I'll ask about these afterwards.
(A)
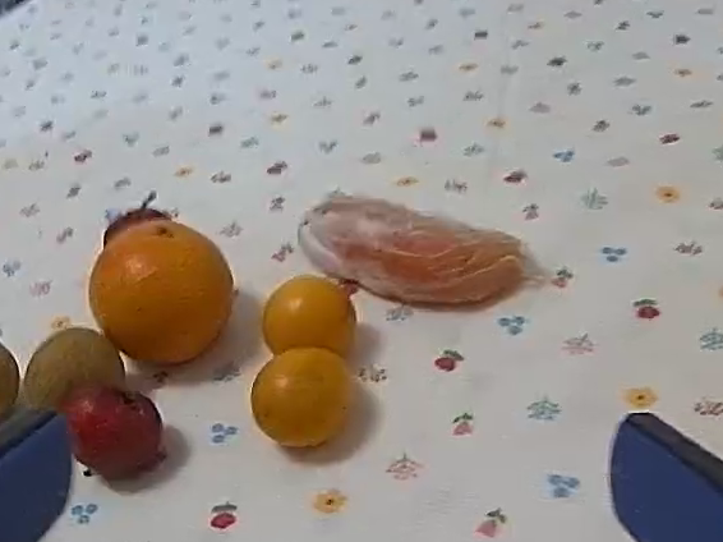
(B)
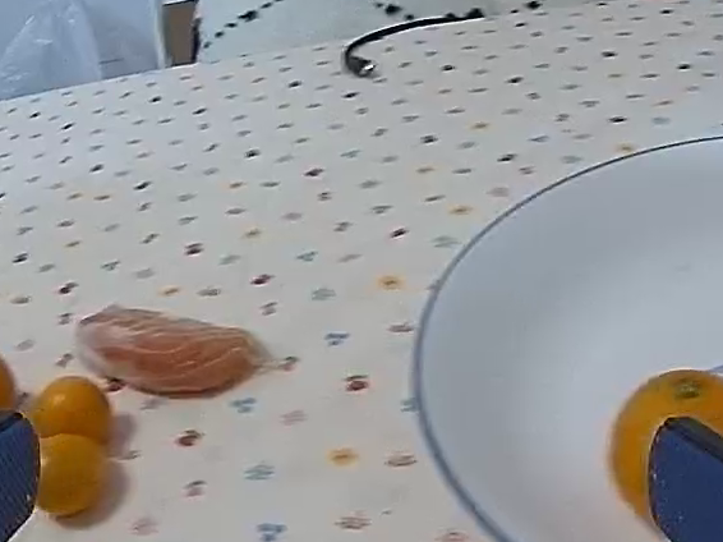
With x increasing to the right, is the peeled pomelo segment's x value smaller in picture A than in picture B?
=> no
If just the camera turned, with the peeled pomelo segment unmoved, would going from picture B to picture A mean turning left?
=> yes
